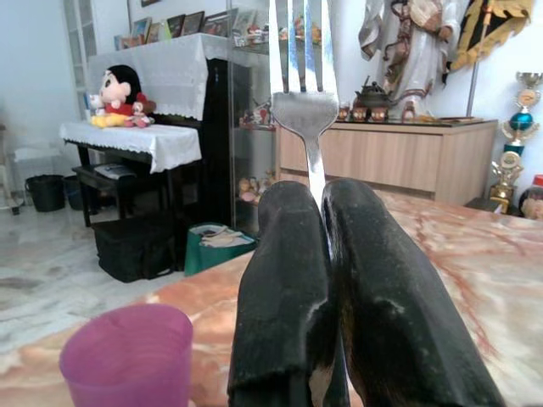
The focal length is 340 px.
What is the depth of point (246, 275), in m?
0.066
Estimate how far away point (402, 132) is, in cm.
95.3
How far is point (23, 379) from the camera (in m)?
0.281
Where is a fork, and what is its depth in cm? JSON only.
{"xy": [308, 112], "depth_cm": 11.8}
